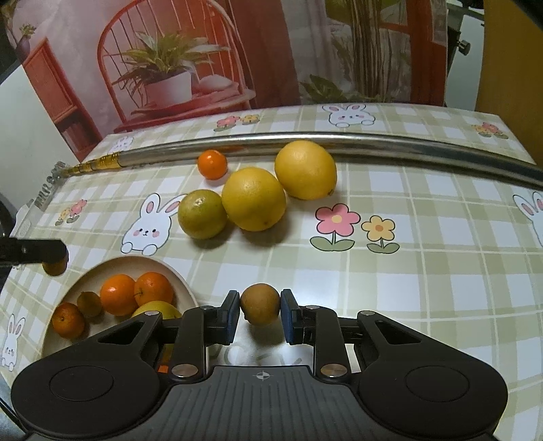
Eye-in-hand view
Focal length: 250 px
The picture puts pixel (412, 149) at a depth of 25 cm.
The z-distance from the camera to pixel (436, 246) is 19 cm.
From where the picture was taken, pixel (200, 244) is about 27 cm away.
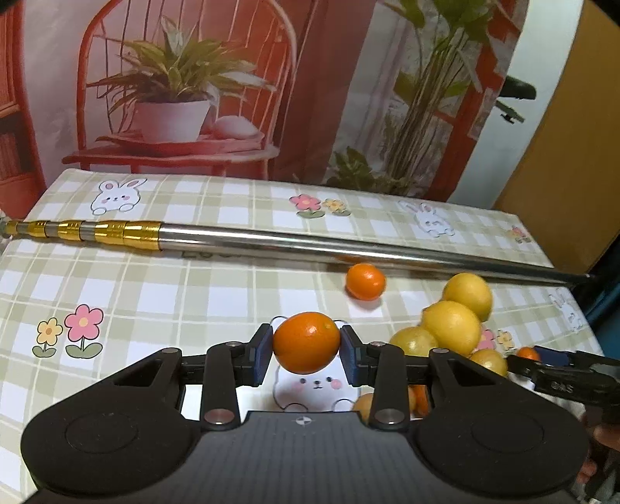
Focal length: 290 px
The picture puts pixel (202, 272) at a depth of 27 cm.
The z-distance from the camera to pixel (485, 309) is 26 cm.
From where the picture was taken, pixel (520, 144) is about 85 cm away.
